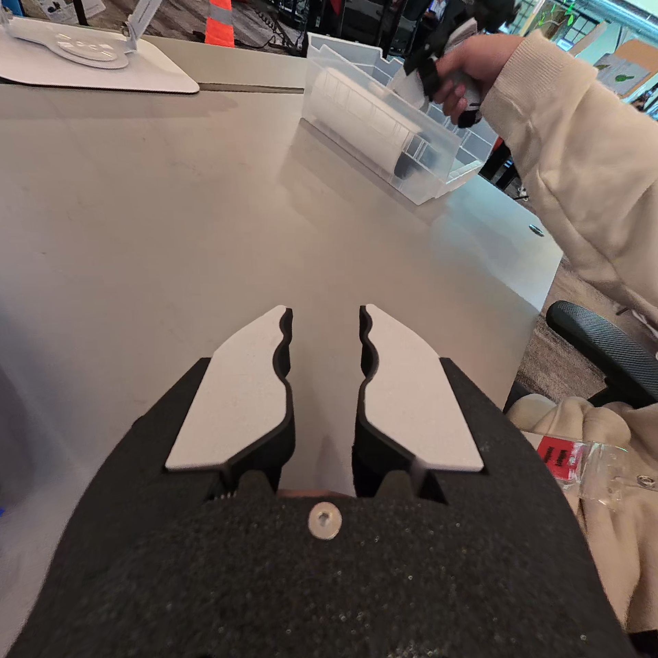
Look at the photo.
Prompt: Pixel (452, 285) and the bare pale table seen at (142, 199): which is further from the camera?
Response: Pixel (452, 285)

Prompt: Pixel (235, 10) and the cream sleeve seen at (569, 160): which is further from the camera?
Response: Pixel (235, 10)

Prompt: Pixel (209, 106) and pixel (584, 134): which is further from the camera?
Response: Pixel (209, 106)

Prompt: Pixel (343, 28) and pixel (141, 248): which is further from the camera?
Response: Pixel (343, 28)

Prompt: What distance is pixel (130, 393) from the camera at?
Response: Around 16.8cm

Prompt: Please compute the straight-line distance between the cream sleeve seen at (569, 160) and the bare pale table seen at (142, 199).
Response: Around 46.3cm

